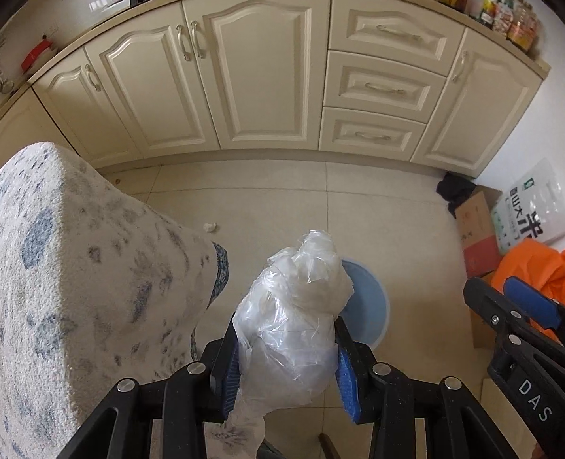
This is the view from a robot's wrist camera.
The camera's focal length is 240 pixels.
the surface at x=394, y=70 camera depth: 58.7 cm
the surface at x=274, y=327 z-depth: 8.9 cm
the surface at x=117, y=85 ↔ the surface at x=442, y=147 distance: 127.2 cm
the surface at x=363, y=156 observed depth: 97.5 cm
the surface at x=394, y=70 → the surface at x=262, y=406 length: 84.1 cm
depth at the surface at x=442, y=147: 82.0 cm
